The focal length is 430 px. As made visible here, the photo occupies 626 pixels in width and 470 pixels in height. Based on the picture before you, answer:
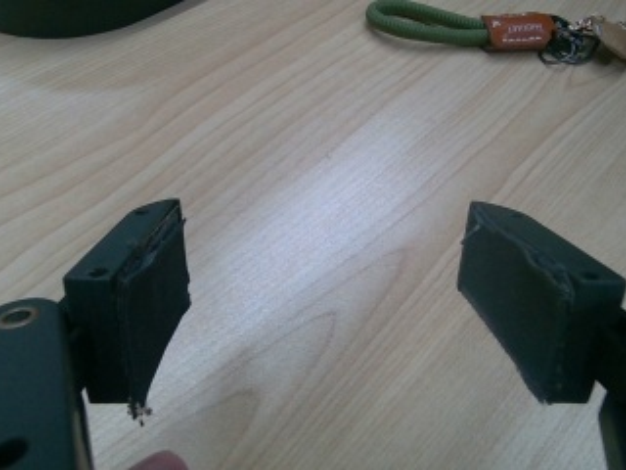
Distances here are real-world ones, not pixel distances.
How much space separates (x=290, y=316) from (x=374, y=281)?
0.036 metres

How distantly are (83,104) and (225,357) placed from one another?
5.44 inches

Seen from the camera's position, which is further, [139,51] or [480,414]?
[139,51]

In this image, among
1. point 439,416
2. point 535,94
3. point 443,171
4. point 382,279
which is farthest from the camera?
point 535,94

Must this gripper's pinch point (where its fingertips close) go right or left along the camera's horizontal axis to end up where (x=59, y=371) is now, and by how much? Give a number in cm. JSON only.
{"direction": "left", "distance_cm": 3.7}

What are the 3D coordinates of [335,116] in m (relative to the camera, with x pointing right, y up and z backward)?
(0.011, 0.057, -0.204)

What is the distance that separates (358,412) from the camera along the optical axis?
14.3 cm

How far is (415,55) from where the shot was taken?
22.9cm

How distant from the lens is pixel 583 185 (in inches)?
7.77

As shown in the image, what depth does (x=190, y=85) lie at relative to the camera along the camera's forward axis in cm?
20.6

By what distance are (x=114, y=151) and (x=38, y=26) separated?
3.39 inches

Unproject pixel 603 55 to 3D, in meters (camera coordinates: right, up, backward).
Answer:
(0.162, 0.100, -0.242)

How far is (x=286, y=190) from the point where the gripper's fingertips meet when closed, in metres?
0.076

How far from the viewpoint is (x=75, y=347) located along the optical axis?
69 millimetres

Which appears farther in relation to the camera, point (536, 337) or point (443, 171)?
point (443, 171)

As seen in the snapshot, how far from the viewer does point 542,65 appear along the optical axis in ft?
0.767

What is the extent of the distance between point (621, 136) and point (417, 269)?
13.5 cm

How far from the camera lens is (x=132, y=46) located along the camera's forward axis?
0.706 ft

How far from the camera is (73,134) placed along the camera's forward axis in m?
0.186

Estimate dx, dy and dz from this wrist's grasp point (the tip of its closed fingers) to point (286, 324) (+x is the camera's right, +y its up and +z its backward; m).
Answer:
(-0.010, -0.037, -0.047)

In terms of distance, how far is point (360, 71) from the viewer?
0.220m

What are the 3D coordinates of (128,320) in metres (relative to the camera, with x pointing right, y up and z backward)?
(-0.033, -0.015, -0.074)

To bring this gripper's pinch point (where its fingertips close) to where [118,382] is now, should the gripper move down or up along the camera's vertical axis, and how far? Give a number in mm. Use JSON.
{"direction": "down", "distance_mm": 31}

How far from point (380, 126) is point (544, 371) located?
14.5 cm

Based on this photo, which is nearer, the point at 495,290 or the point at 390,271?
the point at 495,290

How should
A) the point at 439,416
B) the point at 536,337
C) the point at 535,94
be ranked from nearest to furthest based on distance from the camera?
the point at 536,337 → the point at 439,416 → the point at 535,94
